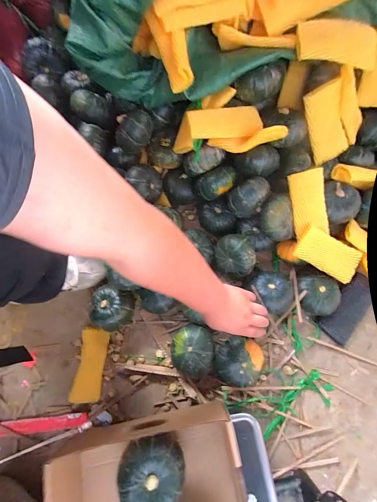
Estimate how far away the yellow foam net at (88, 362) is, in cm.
50.5
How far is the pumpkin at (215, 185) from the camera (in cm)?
52.5
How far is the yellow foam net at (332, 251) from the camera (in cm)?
48.4
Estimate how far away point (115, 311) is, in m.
0.482
